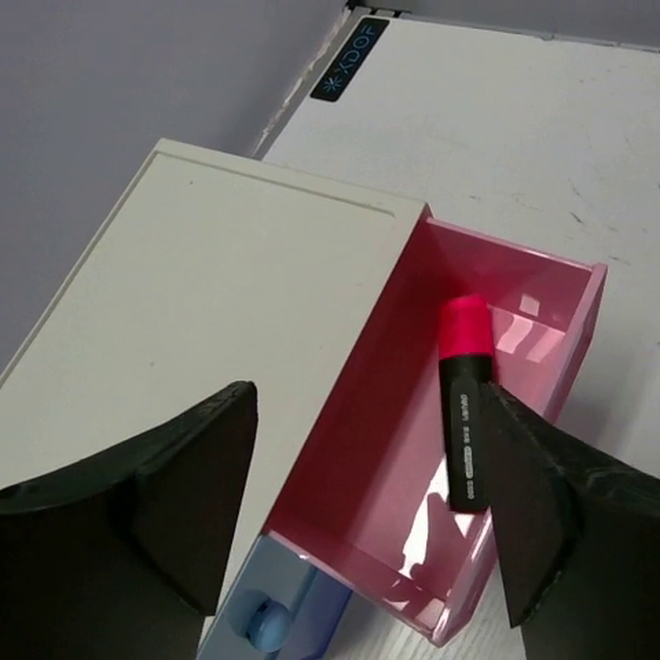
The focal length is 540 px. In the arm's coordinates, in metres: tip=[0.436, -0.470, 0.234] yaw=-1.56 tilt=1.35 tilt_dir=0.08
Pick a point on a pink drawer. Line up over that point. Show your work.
Pink drawer: at (359, 508)
Going straight down, the gripper lands at: (444, 482)
Error right in the image ~ -0.043 m
Error up in the image ~ -0.011 m
Image right, in the arm's axes = (cos(yaw), sin(yaw)) = (cos(-1.56), sin(-1.56)) = (0.011, -1.000)
Image up, in the arm's axes = (-sin(yaw), cos(yaw)) = (1.000, 0.011)
Move = error right * image right + error up * image up = -0.043 * (0.011, -1.000) + (-0.011) * (1.000, 0.011) = (-0.011, 0.043) m
Target = tip + move = (0.436, -0.470) + (-0.011, 0.043) = (0.425, -0.427) m
Length of the move = sqrt((-0.011)**2 + 0.043**2) = 0.044 m
Lined up already (within 0.02 m)? 0.044 >= 0.02, so no
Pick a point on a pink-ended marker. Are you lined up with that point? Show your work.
Pink-ended marker: at (466, 347)
Going straight down, the gripper lands at: (444, 482)
Error right in the image ~ 0.019 m
Error up in the image ~ 0.057 m
Image right, in the arm's axes = (cos(yaw), sin(yaw)) = (cos(-1.56), sin(-1.56)) = (0.011, -1.000)
Image up, in the arm's axes = (-sin(yaw), cos(yaw)) = (1.000, 0.011)
Move = error right * image right + error up * image up = 0.019 * (0.011, -1.000) + 0.057 * (1.000, 0.011) = (0.057, -0.018) m
Target = tip + move = (0.436, -0.470) + (0.057, -0.018) = (0.493, -0.488) m
Length of the move = sqrt(0.057**2 + (-0.018)**2) = 0.060 m
Lined up (within 0.02 m)? 0.060 >= 0.02, so no
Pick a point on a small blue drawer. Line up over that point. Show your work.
Small blue drawer: at (282, 608)
Going straight down, the gripper lands at: (444, 482)
Error right in the image ~ -0.066 m
Error up in the image ~ -0.056 m
Image right, in the arm's axes = (cos(yaw), sin(yaw)) = (cos(-1.56), sin(-1.56)) = (0.011, -1.000)
Image up, in the arm's axes = (-sin(yaw), cos(yaw)) = (1.000, 0.011)
Move = error right * image right + error up * image up = -0.066 * (0.011, -1.000) + (-0.056) * (1.000, 0.011) = (-0.057, 0.065) m
Target = tip + move = (0.436, -0.470) + (-0.057, 0.065) = (0.379, -0.405) m
Length of the move = sqrt((-0.057)**2 + 0.065**2) = 0.086 m
Lined up already (within 0.02 m)? 0.086 >= 0.02, so no
